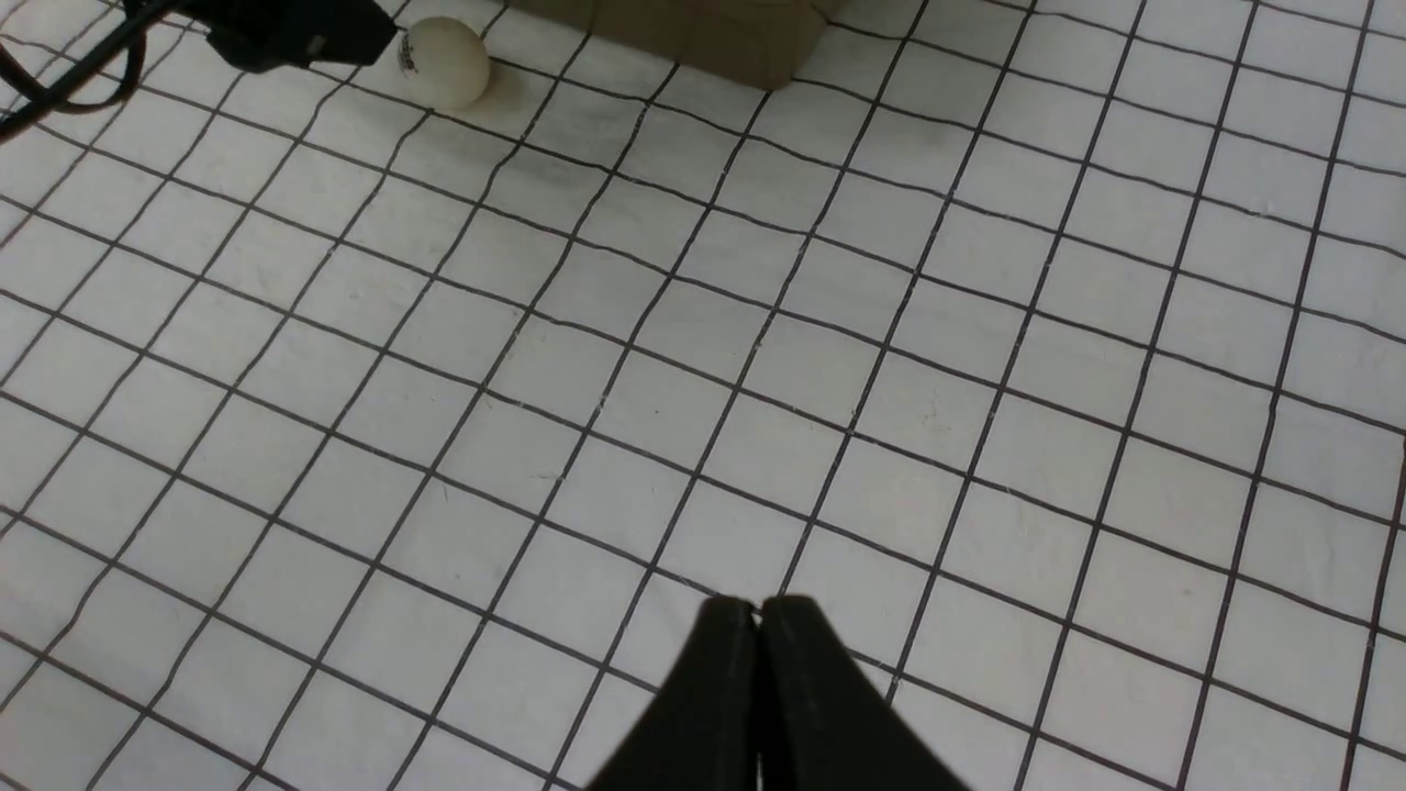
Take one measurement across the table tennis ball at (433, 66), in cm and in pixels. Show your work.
Physical span ≈ 3.8 cm
Opposite edges: (404, 76), (484, 49)
Apparent span = sqrt((484 - 404)^2 + (76 - 49)^2) = 84 px
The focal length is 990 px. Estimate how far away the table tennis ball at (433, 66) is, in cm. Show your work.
Distance from the camera = focal length * physical span / apparent span = 990 * 3.8 / 84 = 44.8 cm
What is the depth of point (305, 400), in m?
0.408
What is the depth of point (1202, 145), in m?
0.438
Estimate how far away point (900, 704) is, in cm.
34.5
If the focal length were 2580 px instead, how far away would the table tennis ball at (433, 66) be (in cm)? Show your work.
Distance from the camera = focal length * physical span / apparent span = 2580 * 3.8 / 84 = 116.7 cm
